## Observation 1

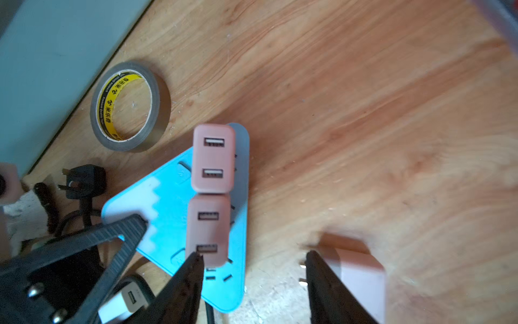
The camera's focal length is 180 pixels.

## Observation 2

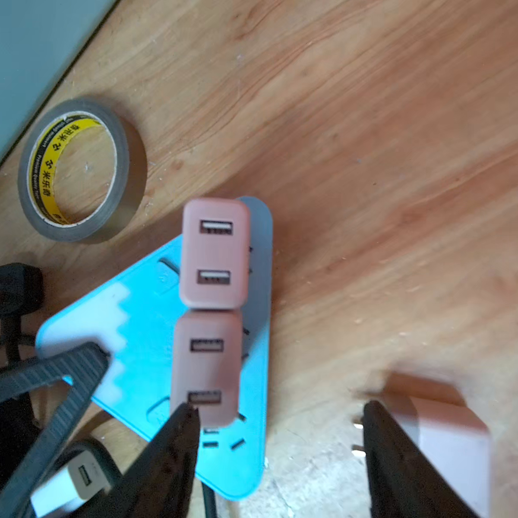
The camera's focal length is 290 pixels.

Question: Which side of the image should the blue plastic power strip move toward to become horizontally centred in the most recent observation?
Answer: Right

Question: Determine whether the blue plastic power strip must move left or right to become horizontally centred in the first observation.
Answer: Right

